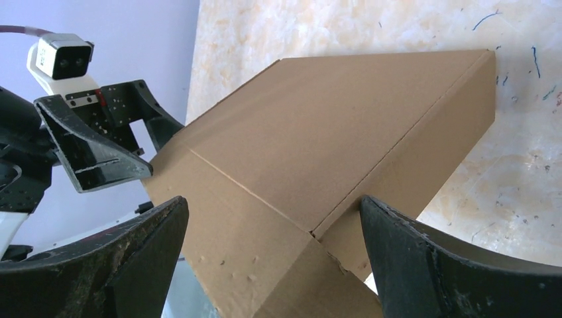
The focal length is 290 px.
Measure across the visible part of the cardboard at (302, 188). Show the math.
True size ≈ 24.0 cm
Edge pixels: (149, 195), (443, 182)
Apparent size = √((443 − 149)² + (195 − 182)²) = 294 px
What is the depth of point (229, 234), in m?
0.169
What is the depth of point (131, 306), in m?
0.090
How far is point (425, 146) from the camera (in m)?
0.171
